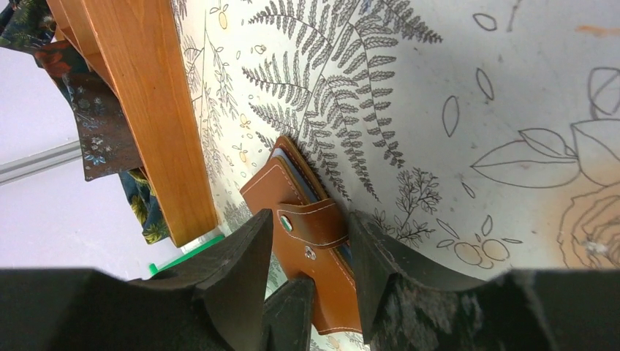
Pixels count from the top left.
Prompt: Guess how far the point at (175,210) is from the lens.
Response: Estimated at 12in.

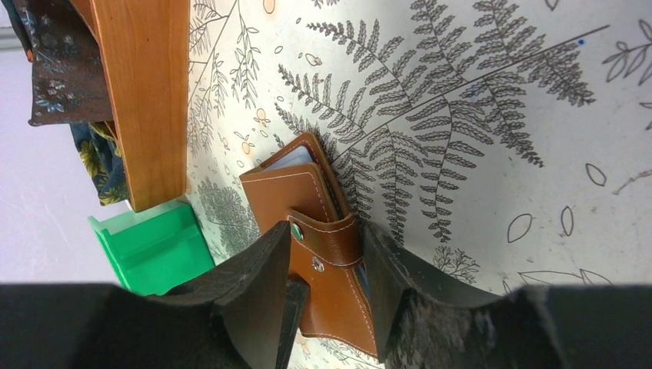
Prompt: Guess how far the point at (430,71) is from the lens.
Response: Estimated at 4in.

